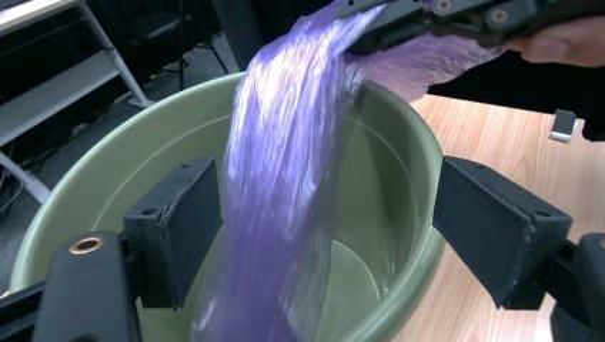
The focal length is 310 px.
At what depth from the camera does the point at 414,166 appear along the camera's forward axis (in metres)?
0.17

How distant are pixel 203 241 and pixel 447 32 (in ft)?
0.47

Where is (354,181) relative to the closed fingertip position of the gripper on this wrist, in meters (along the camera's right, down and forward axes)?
(0.030, 0.006, 0.128)

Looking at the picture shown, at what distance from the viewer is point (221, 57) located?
215.7 cm

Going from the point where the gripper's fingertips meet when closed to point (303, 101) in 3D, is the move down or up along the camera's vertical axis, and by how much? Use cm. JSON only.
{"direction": "up", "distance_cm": 3.6}

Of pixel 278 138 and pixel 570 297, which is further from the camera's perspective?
pixel 278 138

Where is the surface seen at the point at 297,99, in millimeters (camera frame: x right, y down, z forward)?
(-3, -36, 154)

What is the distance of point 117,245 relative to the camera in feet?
0.22

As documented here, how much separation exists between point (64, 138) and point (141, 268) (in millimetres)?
2253

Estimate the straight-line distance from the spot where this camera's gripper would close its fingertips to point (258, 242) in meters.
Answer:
0.05

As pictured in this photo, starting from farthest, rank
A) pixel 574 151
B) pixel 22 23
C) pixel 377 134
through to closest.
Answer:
pixel 22 23 > pixel 574 151 > pixel 377 134

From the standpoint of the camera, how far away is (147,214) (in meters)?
0.07

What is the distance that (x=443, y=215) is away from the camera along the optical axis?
96mm

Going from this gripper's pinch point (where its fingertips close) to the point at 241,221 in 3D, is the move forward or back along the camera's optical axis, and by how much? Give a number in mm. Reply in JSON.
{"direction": "forward", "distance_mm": 26}

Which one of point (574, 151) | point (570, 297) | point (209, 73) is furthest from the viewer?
point (209, 73)

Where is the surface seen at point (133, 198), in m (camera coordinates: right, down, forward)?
(-0.123, 0.020, 0.224)

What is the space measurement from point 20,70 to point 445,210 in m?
2.15

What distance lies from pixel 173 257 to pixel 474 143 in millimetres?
431

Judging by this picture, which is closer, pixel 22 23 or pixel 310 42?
pixel 310 42

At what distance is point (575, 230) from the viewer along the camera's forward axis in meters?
0.31

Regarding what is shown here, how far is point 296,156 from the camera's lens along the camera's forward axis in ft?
0.49

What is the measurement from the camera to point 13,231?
1.39 meters

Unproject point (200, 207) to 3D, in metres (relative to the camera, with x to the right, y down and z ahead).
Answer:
(-0.029, 0.010, 0.087)

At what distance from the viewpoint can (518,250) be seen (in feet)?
0.22

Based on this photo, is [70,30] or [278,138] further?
[70,30]

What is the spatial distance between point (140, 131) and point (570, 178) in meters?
0.44

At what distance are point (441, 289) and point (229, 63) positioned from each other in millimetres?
2094
